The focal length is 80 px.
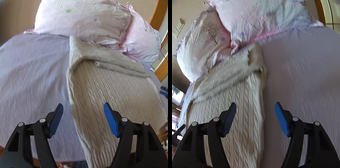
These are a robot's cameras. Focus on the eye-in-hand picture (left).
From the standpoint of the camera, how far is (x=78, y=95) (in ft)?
0.454

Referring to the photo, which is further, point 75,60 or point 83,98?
point 75,60

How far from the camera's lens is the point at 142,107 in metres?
0.172

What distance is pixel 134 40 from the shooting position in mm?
358

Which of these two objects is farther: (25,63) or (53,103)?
(25,63)

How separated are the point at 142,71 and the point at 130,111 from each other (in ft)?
0.932

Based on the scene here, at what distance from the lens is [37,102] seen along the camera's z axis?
0.354 feet

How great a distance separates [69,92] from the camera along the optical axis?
13.5 centimetres

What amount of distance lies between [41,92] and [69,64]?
99 mm

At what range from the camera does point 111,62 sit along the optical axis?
0.815 feet

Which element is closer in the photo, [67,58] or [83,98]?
[83,98]

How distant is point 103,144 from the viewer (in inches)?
3.61

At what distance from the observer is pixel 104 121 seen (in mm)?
120

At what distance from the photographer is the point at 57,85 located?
141 mm

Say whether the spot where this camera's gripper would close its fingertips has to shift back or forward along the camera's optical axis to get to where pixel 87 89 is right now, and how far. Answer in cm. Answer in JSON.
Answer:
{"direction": "forward", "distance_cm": 2.8}

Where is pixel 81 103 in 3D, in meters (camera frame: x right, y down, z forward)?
(-0.004, 0.033, 0.132)

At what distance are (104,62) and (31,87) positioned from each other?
210mm

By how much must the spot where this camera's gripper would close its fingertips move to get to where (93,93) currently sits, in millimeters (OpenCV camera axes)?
(19, -18, 26)

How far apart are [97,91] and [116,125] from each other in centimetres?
10.1

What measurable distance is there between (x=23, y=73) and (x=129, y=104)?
25.2 centimetres

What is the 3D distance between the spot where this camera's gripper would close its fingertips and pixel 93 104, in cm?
1.9

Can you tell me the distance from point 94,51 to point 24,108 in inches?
10.14

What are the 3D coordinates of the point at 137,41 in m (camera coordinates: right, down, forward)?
(0.329, -0.269, 0.355)

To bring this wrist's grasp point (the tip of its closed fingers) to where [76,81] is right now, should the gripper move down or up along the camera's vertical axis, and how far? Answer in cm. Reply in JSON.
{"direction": "up", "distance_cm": 4.3}

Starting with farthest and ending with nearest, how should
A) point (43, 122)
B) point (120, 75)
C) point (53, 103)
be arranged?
point (120, 75)
point (53, 103)
point (43, 122)

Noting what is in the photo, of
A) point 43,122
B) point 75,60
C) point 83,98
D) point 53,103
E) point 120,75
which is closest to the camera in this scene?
point 43,122

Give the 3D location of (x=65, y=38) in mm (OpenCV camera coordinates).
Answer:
(-82, -200, 299)
